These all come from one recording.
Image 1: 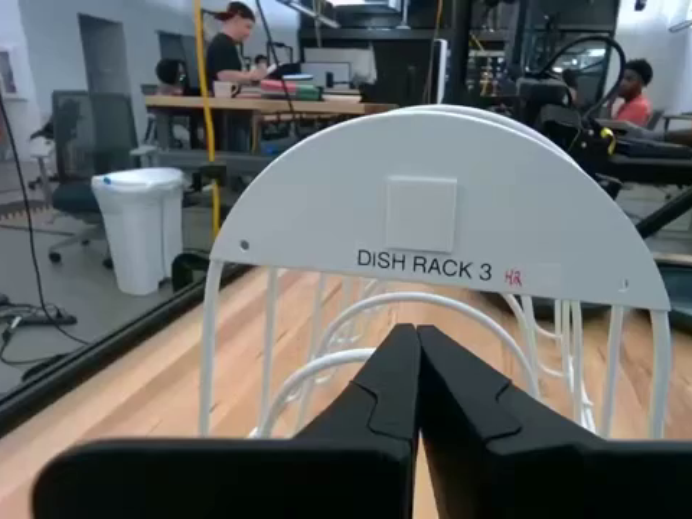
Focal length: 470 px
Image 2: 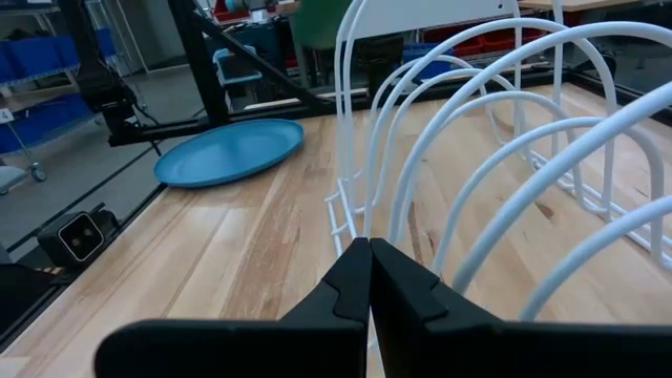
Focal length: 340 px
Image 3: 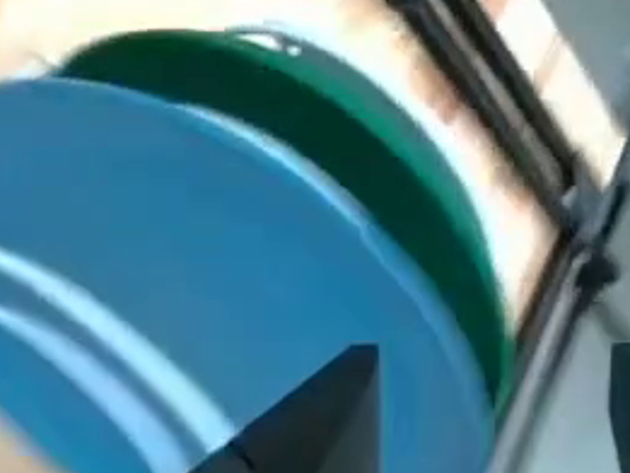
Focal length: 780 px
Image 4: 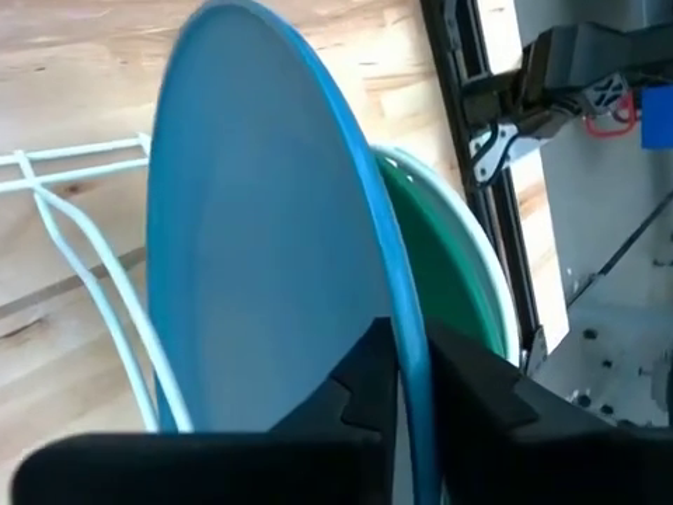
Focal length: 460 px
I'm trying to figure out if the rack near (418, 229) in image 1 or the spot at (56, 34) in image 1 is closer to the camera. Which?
rack near (418, 229) in image 1
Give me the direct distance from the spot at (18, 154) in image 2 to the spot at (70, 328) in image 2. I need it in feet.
13.5
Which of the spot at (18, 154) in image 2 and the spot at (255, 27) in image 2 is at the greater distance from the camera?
spot at (18, 154) in image 2
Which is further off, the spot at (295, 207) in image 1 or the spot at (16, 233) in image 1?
spot at (16, 233) in image 1
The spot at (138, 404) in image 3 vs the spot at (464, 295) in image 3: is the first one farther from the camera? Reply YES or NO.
YES
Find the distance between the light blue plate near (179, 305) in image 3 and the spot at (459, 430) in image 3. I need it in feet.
0.4
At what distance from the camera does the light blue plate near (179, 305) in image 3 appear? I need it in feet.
1.0
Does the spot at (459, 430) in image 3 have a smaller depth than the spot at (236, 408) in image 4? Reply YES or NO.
NO
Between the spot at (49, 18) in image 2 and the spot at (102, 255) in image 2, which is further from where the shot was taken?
spot at (49, 18) in image 2
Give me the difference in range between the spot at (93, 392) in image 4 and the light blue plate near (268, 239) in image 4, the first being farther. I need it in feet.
0.5
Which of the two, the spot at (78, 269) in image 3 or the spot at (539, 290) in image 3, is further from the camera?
spot at (539, 290) in image 3
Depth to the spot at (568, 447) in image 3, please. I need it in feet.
7.0
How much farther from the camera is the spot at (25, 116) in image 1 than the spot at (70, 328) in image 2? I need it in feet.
14.1
